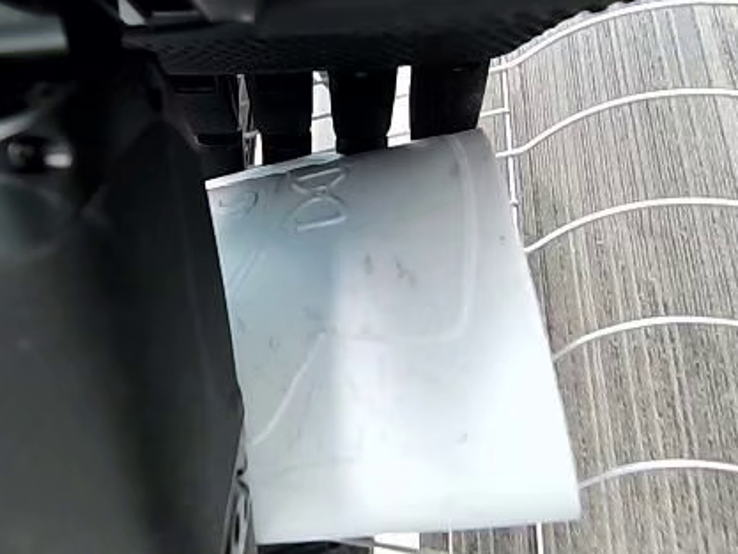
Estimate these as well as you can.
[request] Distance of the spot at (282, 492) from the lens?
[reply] 8.7 cm.
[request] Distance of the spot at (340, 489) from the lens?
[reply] 8.6 cm.
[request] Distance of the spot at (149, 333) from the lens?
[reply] 5.0 cm.
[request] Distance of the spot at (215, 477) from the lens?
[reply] 6.4 cm.
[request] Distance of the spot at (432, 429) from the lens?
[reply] 8.7 cm.
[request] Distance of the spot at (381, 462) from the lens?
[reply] 8.6 cm.
